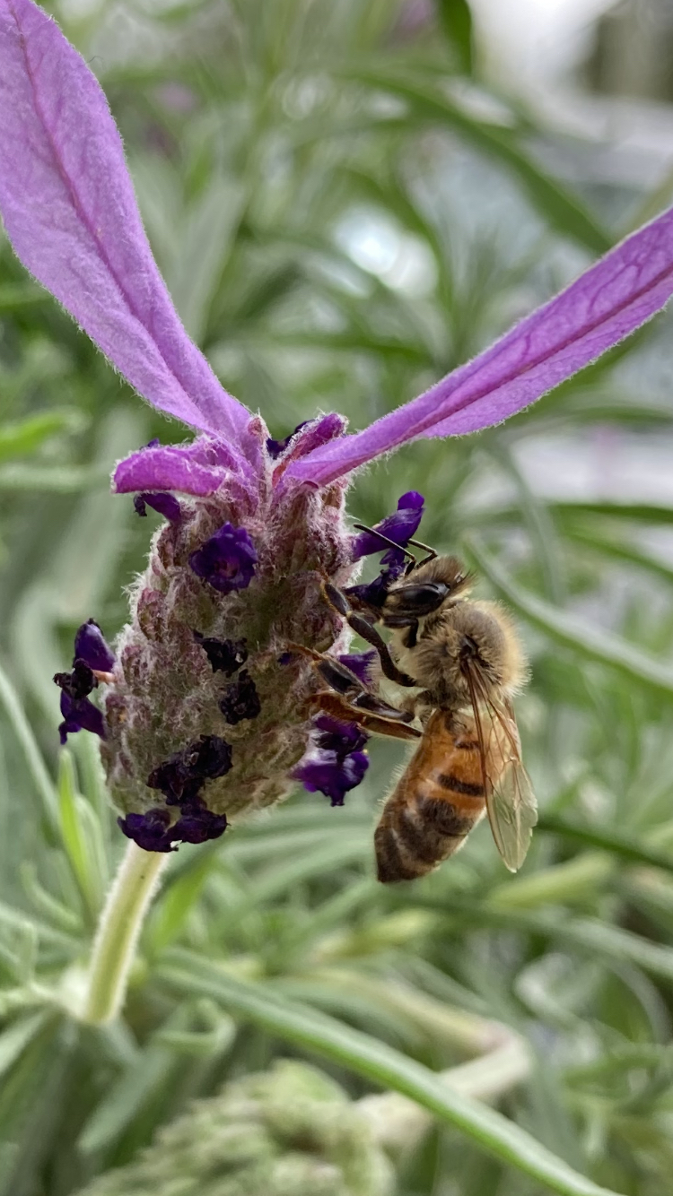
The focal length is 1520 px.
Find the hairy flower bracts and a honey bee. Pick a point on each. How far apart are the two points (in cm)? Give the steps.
Hairy flower bracts: at (221, 639), depth ≈ 5.0 cm
Honey bee: at (448, 715), depth ≈ 6.6 cm
Difference in the image plane ≈ 1.0 cm
Depth difference = 6.6 - 5.0 = 1.6 cm
Straight-line distance = sqrt(difference in the image plane^2 + depth difference^2) = sqrt(1.0^2 + 1.6^2) = 1.9 cm
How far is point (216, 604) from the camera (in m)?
0.051
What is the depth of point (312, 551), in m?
0.051
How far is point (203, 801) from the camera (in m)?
0.052
